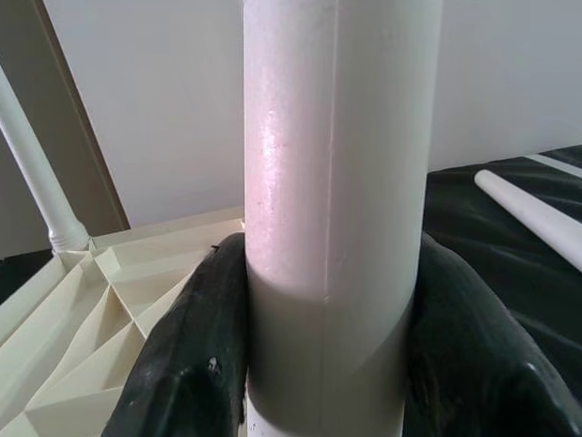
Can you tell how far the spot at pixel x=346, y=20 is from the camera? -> 2.2 in
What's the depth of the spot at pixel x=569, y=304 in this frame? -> 11.9 in
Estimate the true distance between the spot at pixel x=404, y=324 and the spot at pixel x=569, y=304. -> 12.2 in
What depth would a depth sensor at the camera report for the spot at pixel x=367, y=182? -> 2.4 in
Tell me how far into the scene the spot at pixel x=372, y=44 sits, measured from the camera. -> 2.3 in
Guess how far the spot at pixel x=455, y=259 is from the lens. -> 2.8 in
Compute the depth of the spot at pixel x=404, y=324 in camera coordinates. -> 2.7 in
